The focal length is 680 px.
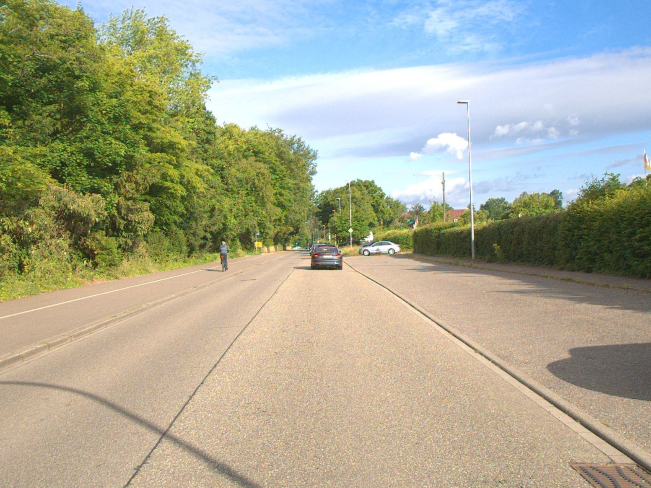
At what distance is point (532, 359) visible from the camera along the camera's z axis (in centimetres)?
878

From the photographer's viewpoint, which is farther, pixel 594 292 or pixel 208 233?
pixel 208 233

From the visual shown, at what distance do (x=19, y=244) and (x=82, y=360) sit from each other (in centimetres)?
1664

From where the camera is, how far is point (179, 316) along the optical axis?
50.0ft

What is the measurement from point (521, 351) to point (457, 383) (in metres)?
2.38

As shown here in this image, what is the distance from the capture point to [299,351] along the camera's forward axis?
9480 millimetres

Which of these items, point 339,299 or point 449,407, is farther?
point 339,299

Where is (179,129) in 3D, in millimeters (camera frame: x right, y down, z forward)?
(-10864, -8107, 50219)

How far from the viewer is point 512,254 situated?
31.9 metres

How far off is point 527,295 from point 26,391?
12.6 meters

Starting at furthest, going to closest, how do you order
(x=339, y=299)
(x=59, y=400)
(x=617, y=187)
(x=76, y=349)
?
(x=617, y=187) → (x=339, y=299) → (x=76, y=349) → (x=59, y=400)

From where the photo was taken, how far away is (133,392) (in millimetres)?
6939

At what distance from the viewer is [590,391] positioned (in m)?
6.91

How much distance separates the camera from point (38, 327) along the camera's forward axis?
1283 cm

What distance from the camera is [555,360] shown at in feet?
28.6

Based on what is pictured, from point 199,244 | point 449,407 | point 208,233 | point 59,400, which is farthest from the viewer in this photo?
point 208,233

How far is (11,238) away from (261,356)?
16363mm

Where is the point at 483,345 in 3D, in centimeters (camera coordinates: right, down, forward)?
(233, 143, 1004)

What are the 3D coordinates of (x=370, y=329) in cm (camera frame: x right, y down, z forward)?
(81, 145, 1209)

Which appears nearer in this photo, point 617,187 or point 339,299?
point 339,299

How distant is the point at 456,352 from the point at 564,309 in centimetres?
514

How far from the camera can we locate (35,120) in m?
28.5

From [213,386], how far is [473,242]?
34109mm
